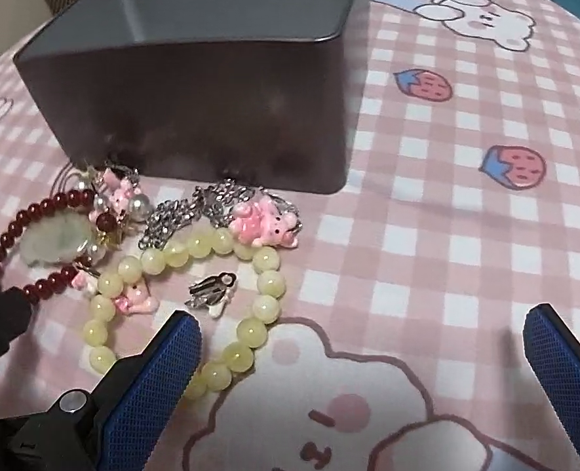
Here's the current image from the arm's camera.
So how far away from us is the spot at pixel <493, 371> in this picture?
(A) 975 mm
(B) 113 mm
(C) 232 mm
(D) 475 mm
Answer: (B) 113 mm
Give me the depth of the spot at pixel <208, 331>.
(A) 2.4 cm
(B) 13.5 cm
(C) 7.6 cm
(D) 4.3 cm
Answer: (B) 13.5 cm
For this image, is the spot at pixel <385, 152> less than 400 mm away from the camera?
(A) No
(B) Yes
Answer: (B) Yes
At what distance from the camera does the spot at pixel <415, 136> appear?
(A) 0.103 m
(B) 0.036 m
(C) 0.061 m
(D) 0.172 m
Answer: (D) 0.172 m
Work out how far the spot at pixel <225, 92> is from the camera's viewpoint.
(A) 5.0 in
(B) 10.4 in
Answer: (A) 5.0 in
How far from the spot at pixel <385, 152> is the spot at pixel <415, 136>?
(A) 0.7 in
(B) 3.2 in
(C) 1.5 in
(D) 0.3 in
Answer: (A) 0.7 in
